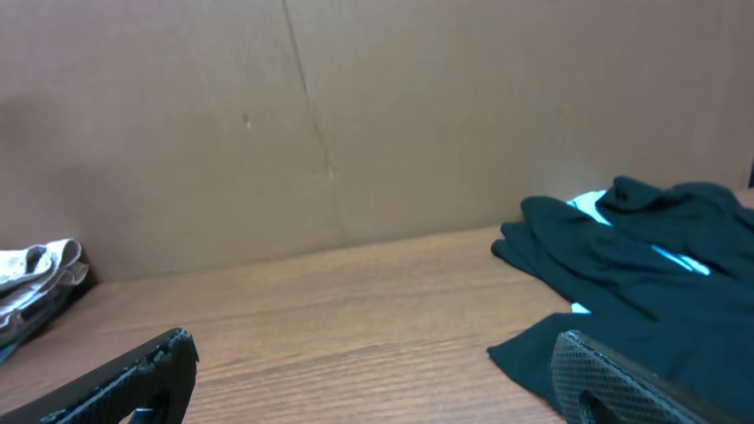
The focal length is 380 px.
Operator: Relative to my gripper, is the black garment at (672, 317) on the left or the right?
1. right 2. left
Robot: 1.
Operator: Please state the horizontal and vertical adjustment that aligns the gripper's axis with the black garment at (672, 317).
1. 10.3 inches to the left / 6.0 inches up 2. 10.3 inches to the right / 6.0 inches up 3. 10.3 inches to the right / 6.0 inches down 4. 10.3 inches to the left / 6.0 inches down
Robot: 3.
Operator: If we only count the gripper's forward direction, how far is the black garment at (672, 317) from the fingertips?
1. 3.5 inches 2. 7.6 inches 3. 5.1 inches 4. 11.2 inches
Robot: 2.
